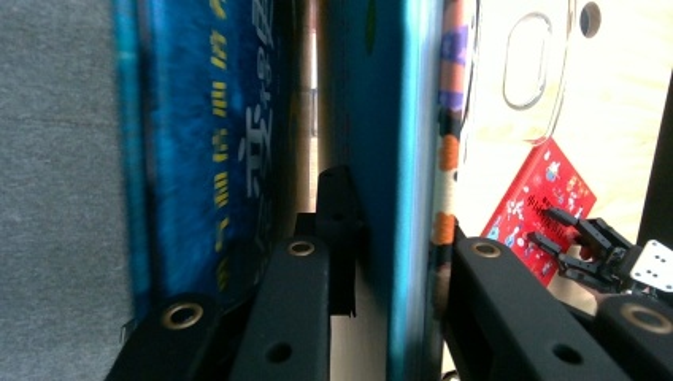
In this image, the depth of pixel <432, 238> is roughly 2.6 inches.
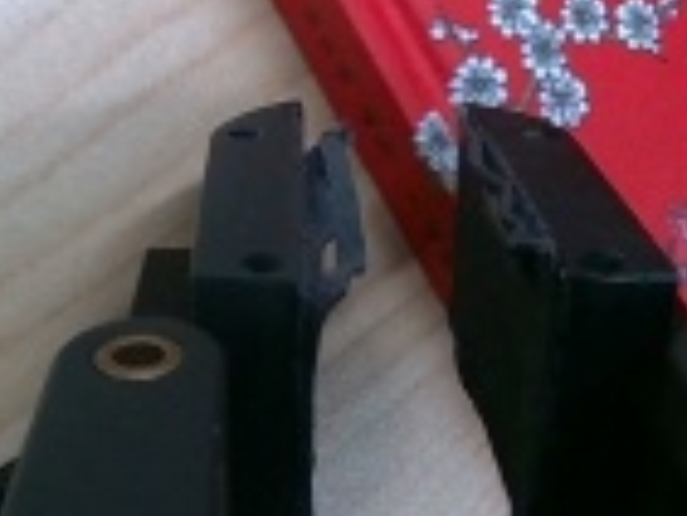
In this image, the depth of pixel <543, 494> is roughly 3.2 inches.
